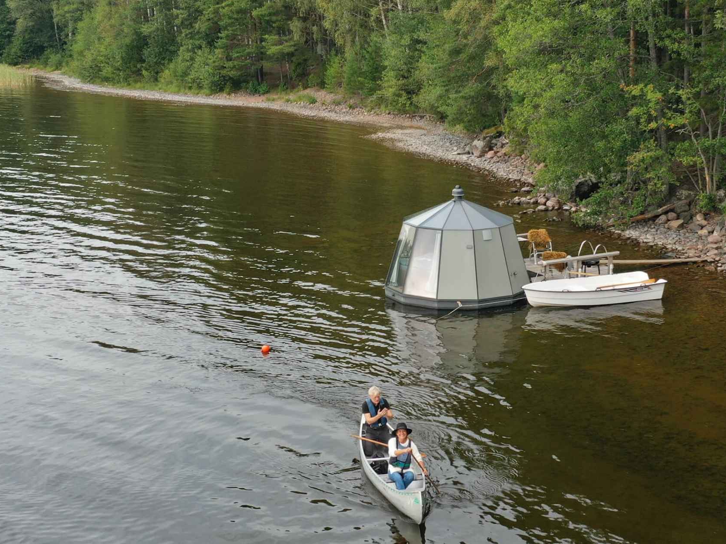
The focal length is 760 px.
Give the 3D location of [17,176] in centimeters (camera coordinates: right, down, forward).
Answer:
(-2143, -594, 4603)

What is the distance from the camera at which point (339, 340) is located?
908 inches

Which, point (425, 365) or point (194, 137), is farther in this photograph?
point (194, 137)

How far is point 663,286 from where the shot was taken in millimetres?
26338

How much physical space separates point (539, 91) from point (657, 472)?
24100mm

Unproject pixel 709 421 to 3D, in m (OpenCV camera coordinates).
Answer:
(8.34, 3.61, 18.61)

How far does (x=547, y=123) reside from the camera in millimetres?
36266

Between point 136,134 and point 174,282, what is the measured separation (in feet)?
135

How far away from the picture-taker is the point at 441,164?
2090 inches

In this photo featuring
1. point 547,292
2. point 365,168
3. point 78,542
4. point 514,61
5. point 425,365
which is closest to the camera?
point 78,542

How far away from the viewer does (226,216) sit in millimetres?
37703

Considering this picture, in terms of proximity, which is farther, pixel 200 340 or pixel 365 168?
pixel 365 168

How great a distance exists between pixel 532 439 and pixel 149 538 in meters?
8.82

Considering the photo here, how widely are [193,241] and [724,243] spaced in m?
22.3

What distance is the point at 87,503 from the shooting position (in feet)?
49.8

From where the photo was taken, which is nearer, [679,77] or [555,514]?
[555,514]

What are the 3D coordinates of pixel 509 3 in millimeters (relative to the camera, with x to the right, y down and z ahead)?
(8367, -15425, 43788)

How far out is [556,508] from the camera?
598 inches

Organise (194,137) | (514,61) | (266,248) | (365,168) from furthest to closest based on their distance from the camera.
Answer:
(194,137) → (365,168) → (514,61) → (266,248)

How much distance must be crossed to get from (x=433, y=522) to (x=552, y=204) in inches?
1087

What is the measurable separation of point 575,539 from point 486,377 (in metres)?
7.08

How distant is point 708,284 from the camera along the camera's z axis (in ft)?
91.8

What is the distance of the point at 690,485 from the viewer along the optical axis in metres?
16.0
